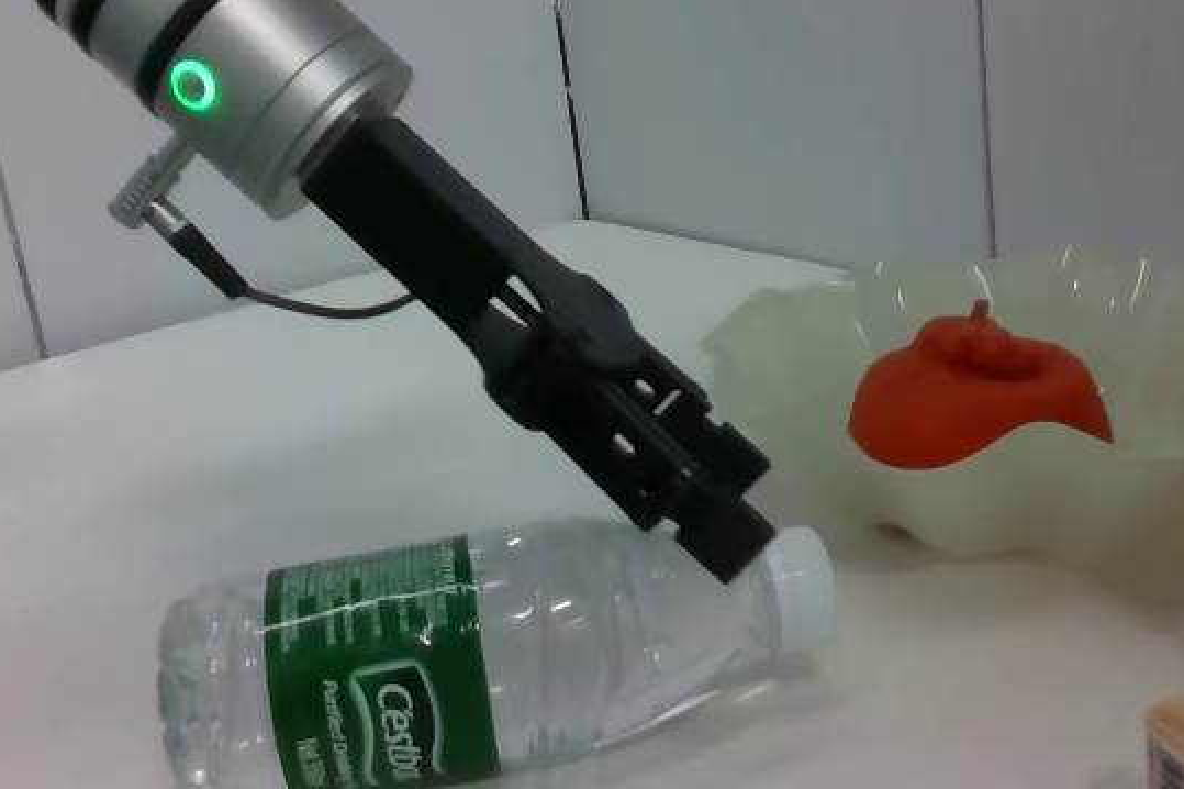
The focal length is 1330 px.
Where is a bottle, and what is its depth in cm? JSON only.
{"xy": [462, 658], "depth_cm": 33.8}
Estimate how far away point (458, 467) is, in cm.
57.4
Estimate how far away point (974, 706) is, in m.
0.356
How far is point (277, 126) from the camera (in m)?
0.347
